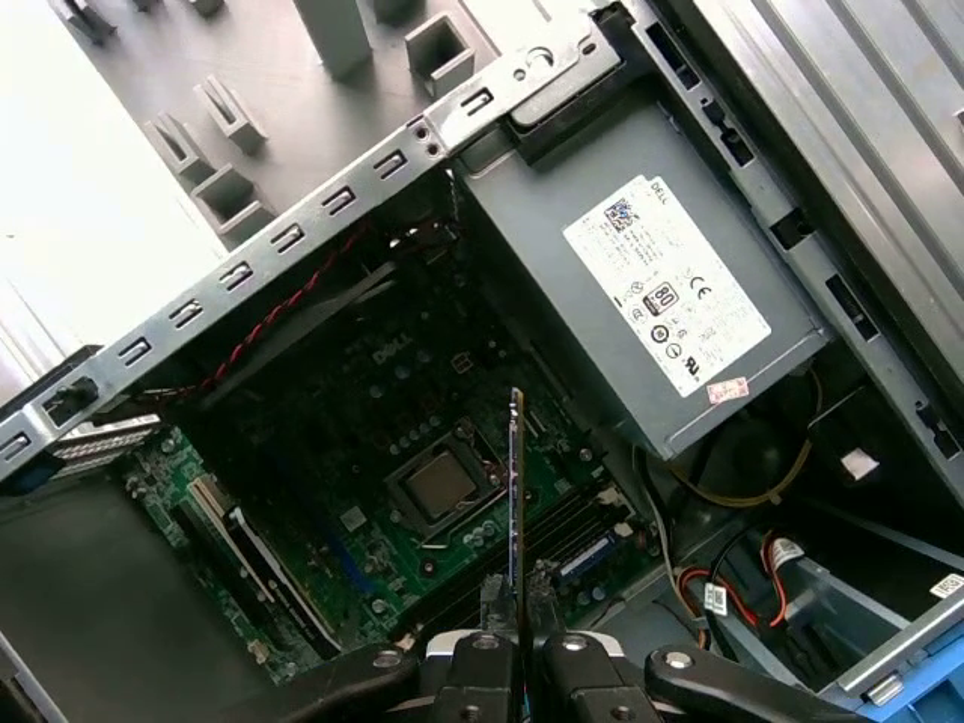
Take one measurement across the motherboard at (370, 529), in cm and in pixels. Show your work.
Actual span ≈ 24.5 cm
Edges: (233, 625), (561, 397)
Span in pixels = sqrt((561 - 233)^2 + (625 - 397)^2) = 399 px
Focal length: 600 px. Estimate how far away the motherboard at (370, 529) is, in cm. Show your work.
Distance from the camera = focal length * actual span / span in pixels = 600 * 24.5 / 399 = 36.8 cm
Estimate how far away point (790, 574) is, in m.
0.328
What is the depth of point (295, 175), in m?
0.370
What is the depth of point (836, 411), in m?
0.228
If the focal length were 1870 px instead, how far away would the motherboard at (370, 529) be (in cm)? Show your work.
Distance from the camera = focal length * actual span / span in pixels = 1870 * 24.5 / 399 = 114.8 cm
